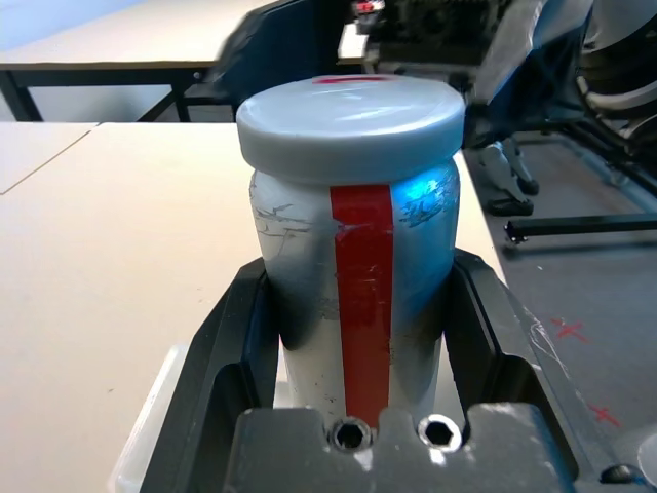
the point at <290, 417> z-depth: 0.065 meters
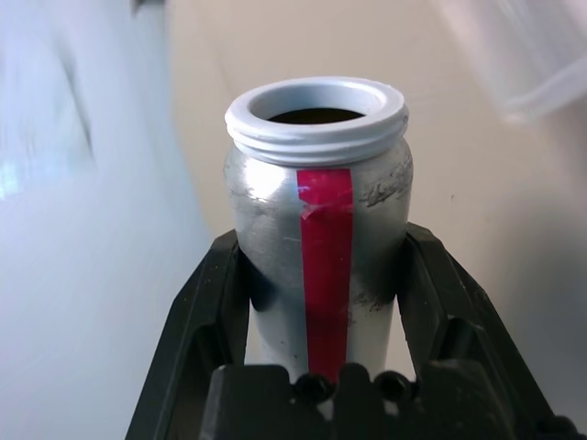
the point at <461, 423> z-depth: 0.054 meters
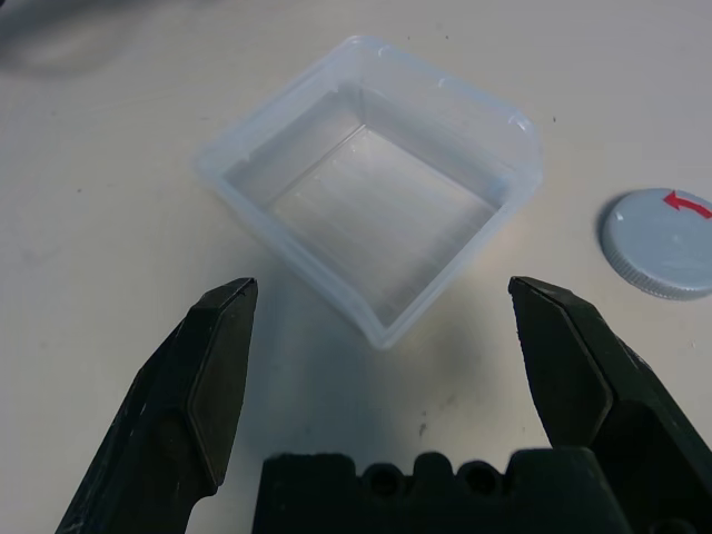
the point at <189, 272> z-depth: 0.207 meters
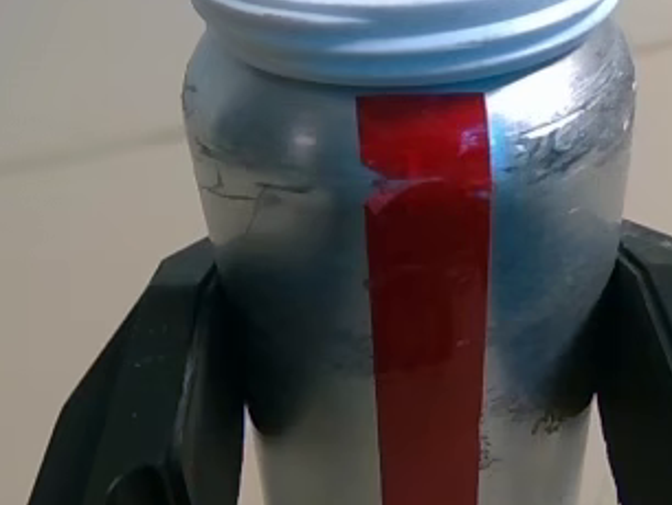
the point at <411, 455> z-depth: 0.100 meters
